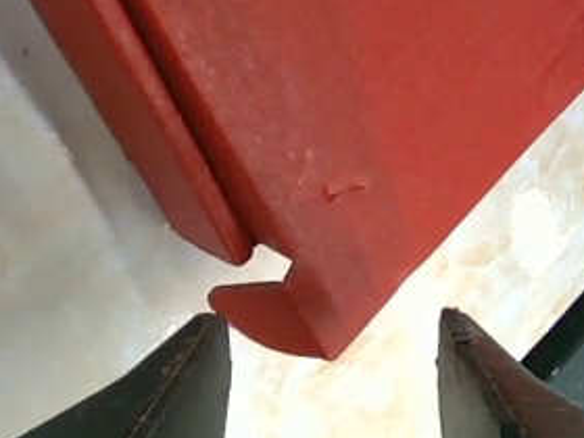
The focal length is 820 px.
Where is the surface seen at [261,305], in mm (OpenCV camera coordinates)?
(-6, 17, 163)

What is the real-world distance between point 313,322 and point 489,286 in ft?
0.400

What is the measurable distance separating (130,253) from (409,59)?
69 millimetres

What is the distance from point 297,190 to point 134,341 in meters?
0.054

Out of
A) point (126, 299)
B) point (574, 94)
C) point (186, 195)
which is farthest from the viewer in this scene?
point (574, 94)

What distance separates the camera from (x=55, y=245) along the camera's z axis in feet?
0.519

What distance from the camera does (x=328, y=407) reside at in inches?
8.87

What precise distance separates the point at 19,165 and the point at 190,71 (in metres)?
0.040

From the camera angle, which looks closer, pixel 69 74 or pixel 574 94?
pixel 69 74

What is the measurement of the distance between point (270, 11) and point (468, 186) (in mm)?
64

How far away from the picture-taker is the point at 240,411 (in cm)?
20.3

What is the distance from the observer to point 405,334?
24.0 cm

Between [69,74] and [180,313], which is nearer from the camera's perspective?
[69,74]

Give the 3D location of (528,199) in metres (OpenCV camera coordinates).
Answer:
(0.078, -0.007, 0.266)

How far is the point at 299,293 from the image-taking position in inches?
6.07

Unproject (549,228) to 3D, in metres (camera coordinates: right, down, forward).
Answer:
(0.090, 0.003, 0.280)

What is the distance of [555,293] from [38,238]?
203 millimetres

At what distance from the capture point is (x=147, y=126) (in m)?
0.142

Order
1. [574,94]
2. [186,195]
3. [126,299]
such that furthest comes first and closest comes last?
[574,94] > [126,299] > [186,195]

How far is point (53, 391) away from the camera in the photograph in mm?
166

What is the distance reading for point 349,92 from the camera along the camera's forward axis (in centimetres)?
15.3

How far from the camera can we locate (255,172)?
143mm
